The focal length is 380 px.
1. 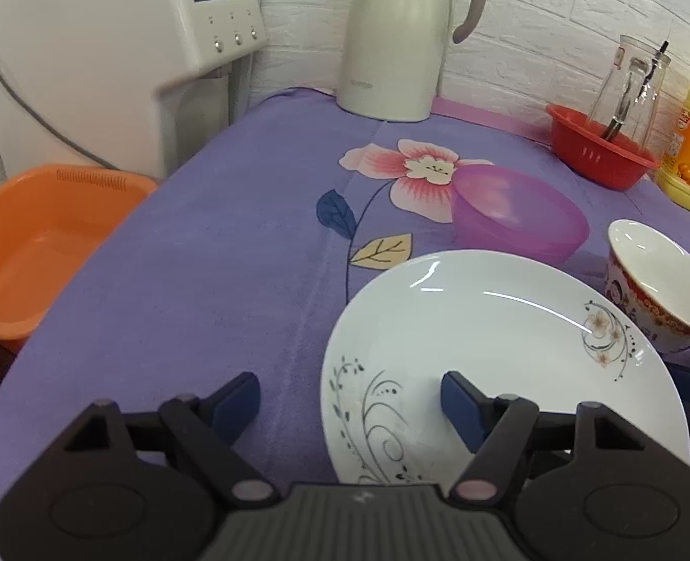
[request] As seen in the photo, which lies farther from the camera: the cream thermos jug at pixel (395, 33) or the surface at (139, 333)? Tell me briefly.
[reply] The cream thermos jug at pixel (395, 33), it's more distant.
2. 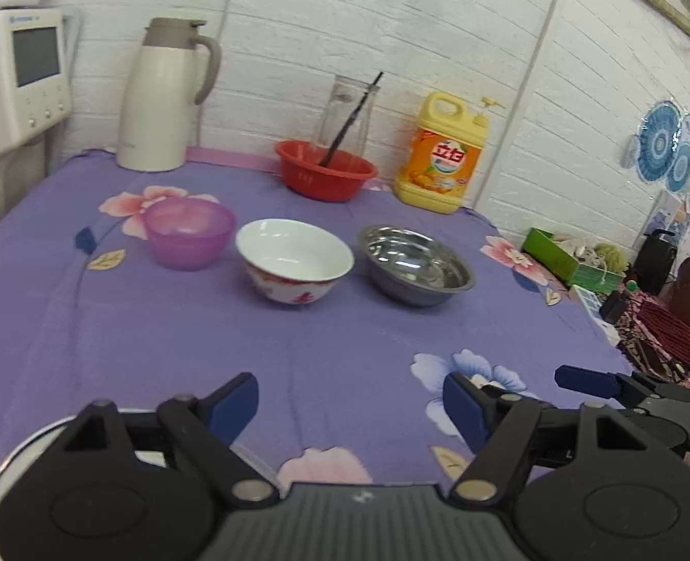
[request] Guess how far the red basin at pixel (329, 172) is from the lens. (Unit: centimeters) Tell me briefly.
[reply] I'd say 56.5 cm.
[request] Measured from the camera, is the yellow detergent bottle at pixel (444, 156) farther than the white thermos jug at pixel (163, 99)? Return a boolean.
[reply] True
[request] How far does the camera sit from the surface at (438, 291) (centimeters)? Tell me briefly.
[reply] Estimated at 38.5 cm.
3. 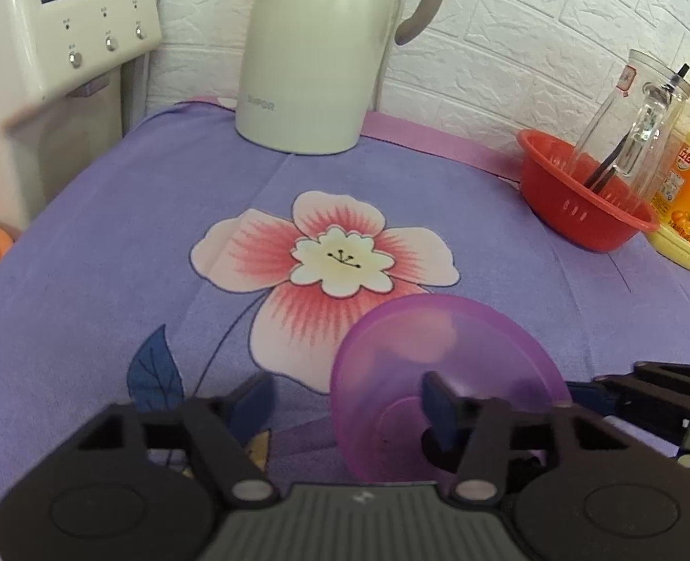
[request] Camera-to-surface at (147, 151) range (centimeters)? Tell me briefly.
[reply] About 28.1 cm from the camera.
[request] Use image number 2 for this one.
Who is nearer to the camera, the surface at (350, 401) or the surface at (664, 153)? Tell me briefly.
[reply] The surface at (350, 401), I think.
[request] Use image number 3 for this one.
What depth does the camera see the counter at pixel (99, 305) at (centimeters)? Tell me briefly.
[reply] Around 16.7 cm.
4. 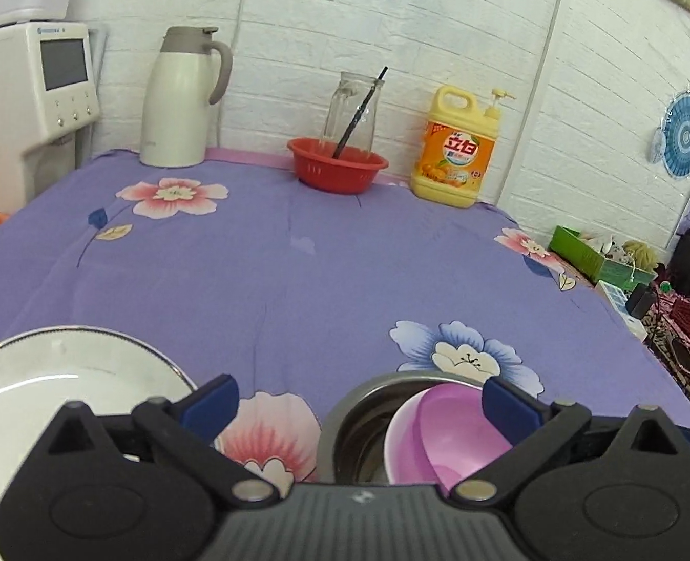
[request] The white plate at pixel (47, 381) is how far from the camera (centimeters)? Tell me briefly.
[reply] Its depth is about 17.1 cm.
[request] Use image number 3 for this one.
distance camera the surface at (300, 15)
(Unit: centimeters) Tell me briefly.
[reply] It's roughly 24.9 cm from the lens.
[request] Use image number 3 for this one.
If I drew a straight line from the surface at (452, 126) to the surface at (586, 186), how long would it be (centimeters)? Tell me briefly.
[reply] approx 18.2 cm
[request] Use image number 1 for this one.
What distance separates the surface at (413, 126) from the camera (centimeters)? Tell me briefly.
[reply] I'd estimate 43.1 cm.
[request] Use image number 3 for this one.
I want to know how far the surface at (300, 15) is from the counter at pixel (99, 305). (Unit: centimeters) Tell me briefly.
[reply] My estimate is 25.3 cm.
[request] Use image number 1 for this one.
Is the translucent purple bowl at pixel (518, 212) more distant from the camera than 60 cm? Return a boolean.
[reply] False
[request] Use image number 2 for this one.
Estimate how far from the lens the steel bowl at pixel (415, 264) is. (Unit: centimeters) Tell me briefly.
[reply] Its depth is about 46.4 cm.
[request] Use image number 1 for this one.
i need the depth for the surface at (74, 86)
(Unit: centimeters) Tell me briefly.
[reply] Roughly 35.2 cm from the viewpoint.
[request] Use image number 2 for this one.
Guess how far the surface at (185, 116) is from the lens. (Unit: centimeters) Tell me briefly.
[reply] It's about 54.6 cm away.
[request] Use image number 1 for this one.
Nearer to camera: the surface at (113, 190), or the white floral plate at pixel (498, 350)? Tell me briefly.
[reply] The white floral plate at pixel (498, 350) is nearer.
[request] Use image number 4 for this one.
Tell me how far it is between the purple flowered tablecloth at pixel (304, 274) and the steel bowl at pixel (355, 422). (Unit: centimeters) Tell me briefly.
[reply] ~21.2 cm
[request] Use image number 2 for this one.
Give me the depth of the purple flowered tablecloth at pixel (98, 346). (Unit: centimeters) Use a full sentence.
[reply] The camera is 24.6 cm from the purple flowered tablecloth at pixel (98, 346).
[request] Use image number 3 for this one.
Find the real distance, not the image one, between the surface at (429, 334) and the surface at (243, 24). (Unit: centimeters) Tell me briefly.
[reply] That's roughly 41.2 cm.
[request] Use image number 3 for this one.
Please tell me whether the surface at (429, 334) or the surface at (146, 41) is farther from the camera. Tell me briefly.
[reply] The surface at (146, 41).
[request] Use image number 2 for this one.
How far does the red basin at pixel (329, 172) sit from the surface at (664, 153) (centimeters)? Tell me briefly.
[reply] 124.5 cm
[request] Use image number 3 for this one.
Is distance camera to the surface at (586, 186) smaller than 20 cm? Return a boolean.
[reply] False
